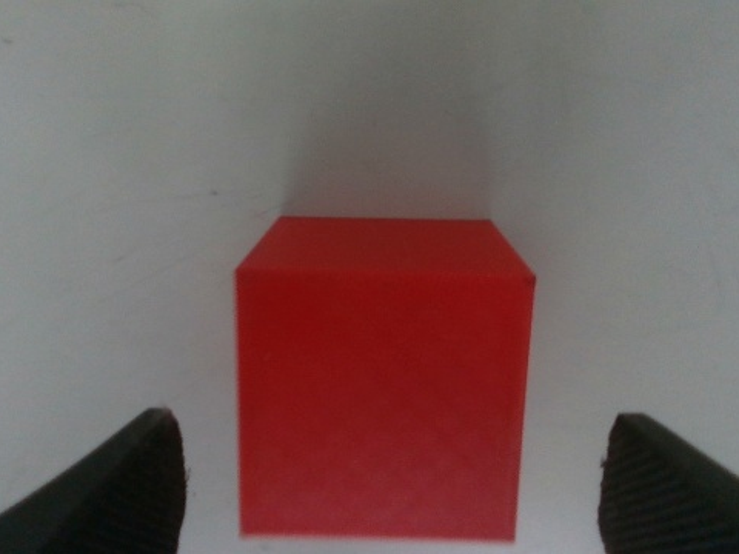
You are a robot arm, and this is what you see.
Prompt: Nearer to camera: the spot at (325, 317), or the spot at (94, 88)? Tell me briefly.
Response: That would be the spot at (325, 317).

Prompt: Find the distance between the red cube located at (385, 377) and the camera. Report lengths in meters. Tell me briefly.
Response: Maybe 0.109 m.

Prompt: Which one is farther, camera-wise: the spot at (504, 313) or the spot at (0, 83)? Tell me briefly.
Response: I think the spot at (0, 83).

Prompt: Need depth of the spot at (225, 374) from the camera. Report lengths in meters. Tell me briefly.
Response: It's 0.163 m away.

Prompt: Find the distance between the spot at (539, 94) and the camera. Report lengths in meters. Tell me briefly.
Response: Close to 0.148 m.

